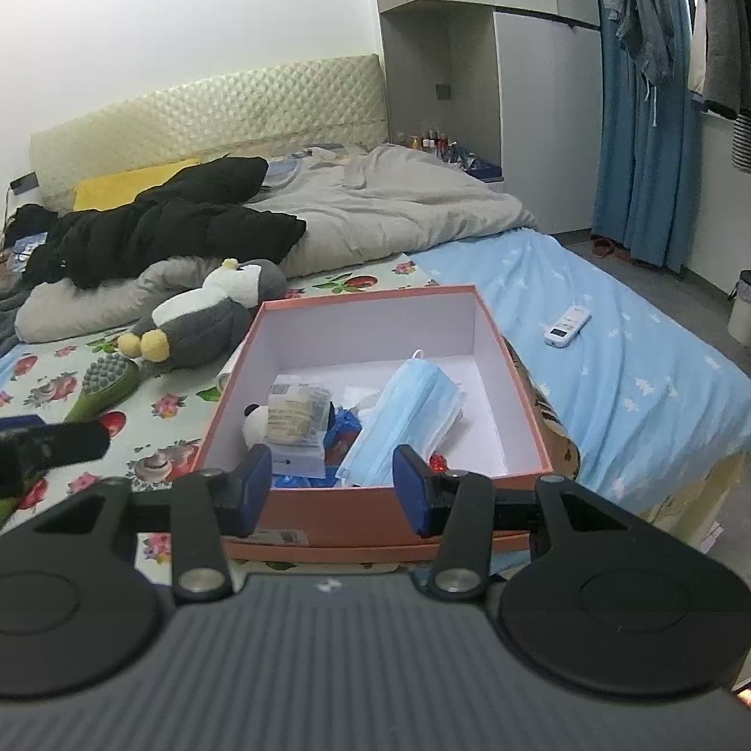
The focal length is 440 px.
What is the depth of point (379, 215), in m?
1.019
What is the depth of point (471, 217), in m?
1.004
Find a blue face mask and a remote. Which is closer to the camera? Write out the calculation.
Blue face mask: pixel (410, 415), depth ≈ 45.8 cm
Remote: pixel (566, 325), depth ≈ 65.9 cm
Depths: 45.8 < 65.9
Answer: blue face mask
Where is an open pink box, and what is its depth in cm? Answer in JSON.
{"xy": [519, 392], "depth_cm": 40.2}
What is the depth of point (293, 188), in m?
1.255
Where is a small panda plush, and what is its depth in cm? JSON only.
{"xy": [254, 425], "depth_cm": 46.5}
